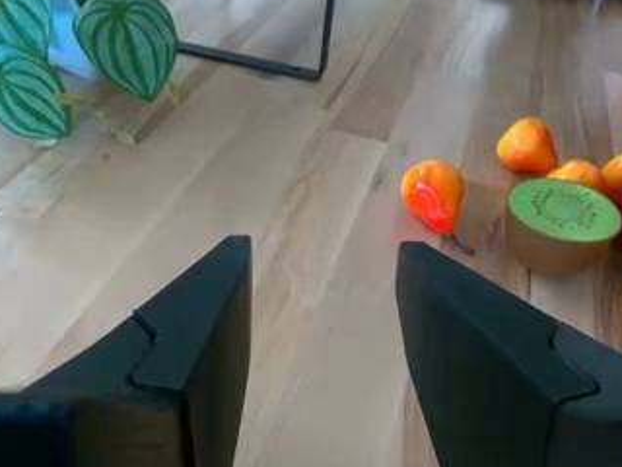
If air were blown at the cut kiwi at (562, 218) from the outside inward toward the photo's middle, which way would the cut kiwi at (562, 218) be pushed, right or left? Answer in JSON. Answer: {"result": "left"}
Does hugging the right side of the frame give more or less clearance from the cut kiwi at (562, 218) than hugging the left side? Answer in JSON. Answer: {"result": "less"}
